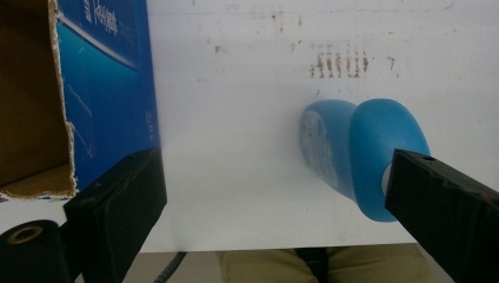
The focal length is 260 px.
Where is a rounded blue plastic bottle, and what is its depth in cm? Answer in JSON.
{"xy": [352, 135], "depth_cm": 17.0}
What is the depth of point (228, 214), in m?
0.334
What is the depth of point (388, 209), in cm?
9.6
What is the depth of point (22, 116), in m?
0.227
